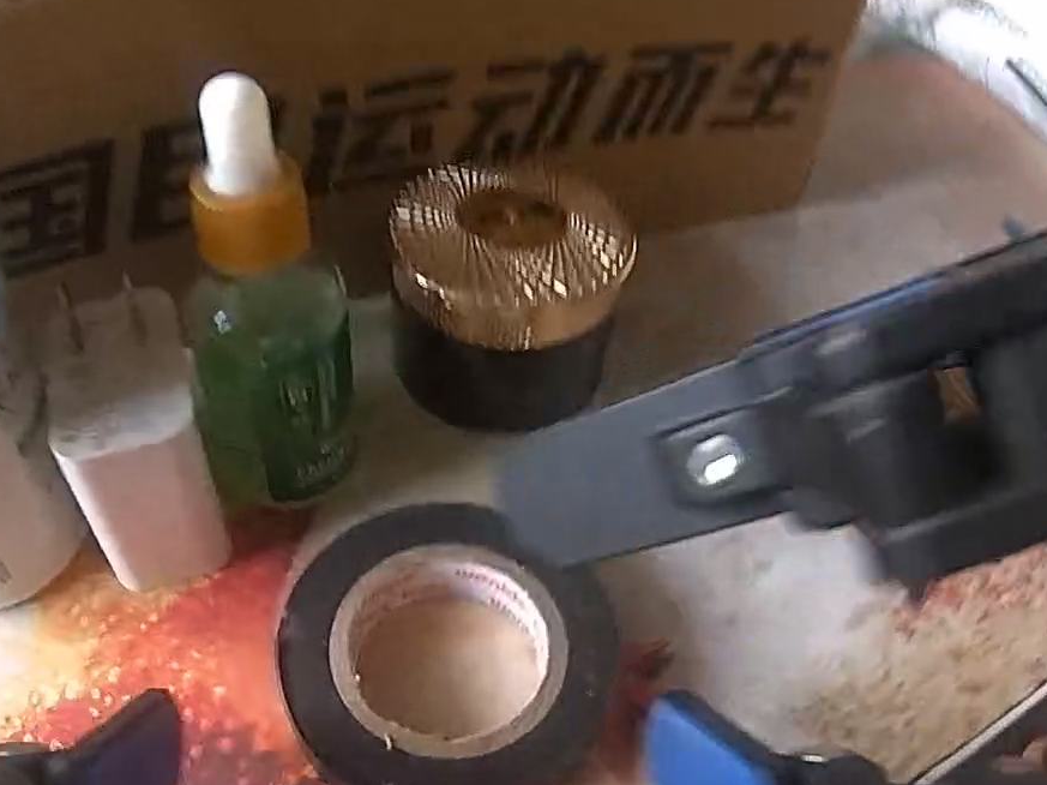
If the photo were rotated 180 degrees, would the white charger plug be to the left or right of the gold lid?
right
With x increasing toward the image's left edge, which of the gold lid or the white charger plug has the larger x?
the white charger plug
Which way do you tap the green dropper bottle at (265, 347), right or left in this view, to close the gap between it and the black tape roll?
right
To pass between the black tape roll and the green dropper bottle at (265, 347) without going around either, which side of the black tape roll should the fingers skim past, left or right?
left
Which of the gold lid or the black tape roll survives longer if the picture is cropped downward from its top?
the black tape roll
